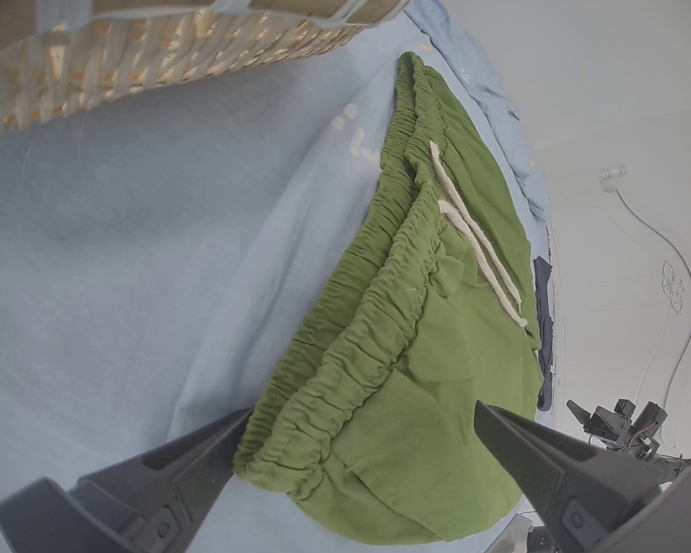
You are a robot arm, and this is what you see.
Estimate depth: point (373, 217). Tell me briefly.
11.7 cm from the camera.

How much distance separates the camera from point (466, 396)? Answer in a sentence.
I'd estimate 10.8 cm.

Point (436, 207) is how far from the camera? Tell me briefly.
Close to 12.6 cm.

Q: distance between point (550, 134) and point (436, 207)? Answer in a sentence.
I get 194.6 cm.

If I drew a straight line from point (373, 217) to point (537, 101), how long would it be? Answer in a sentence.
The distance is about 183.2 cm.

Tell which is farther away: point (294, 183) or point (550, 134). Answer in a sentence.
Point (550, 134), it's more distant.

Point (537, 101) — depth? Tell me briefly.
About 99.4 cm from the camera.

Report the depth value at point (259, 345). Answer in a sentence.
That's 8.5 cm.

